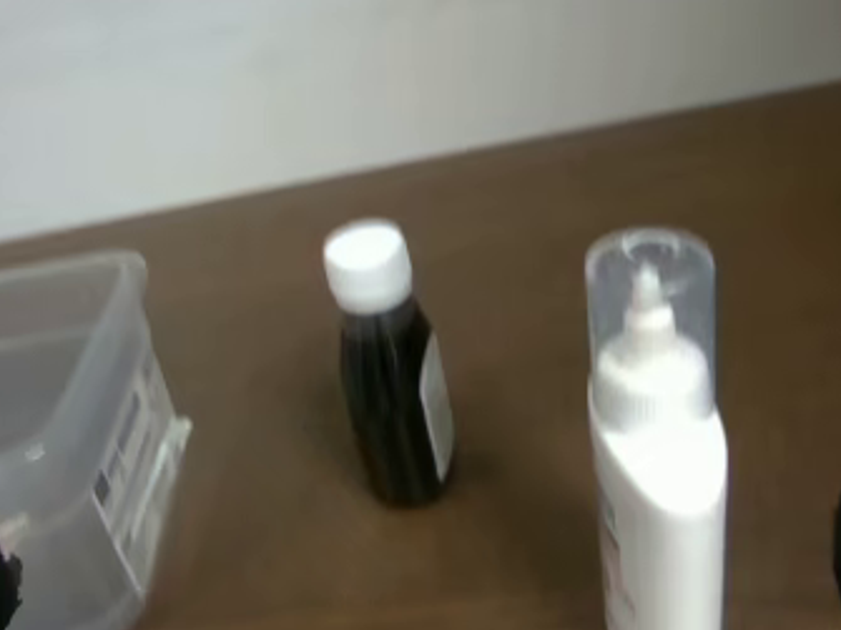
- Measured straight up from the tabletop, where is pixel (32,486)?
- It's 0.084 m up.
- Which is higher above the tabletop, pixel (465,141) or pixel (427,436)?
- It's pixel (427,436).
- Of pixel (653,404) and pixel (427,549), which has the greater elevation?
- Pixel (653,404) is higher.
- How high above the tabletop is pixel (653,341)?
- It's 0.127 m up.
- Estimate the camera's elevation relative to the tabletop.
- The camera is at 0.248 m.
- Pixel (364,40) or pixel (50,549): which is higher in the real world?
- It's pixel (364,40).
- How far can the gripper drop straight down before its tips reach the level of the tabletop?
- The drop is 0.174 m.
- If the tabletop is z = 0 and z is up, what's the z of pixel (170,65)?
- It's 0.106 m up.
